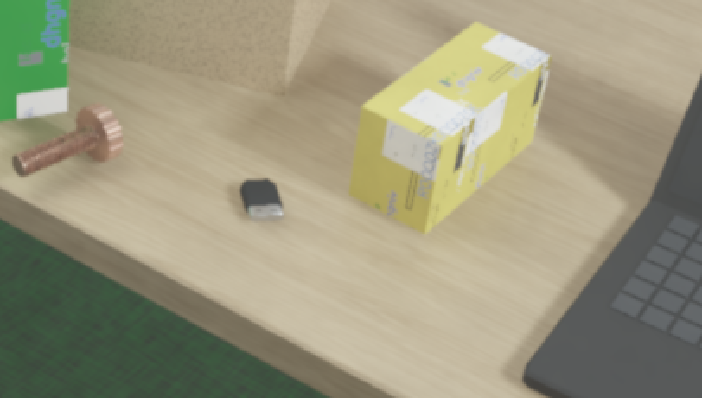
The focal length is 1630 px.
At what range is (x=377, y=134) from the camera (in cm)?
103.1

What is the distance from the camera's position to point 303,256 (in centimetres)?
101.7

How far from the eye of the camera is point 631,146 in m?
1.156

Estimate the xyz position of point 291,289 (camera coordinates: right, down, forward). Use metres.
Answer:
(-0.036, 0.055, 0.992)

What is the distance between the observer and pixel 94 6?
45.00 inches

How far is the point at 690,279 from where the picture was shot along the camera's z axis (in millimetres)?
1028

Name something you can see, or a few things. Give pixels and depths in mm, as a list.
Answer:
- plug (261,199): 1043 mm
- box (448,127): 1020 mm
- bolt (85,137): 1046 mm

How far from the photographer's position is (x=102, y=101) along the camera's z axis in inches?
44.14

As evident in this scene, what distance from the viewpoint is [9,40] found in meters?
1.050

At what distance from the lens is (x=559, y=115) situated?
117.5cm
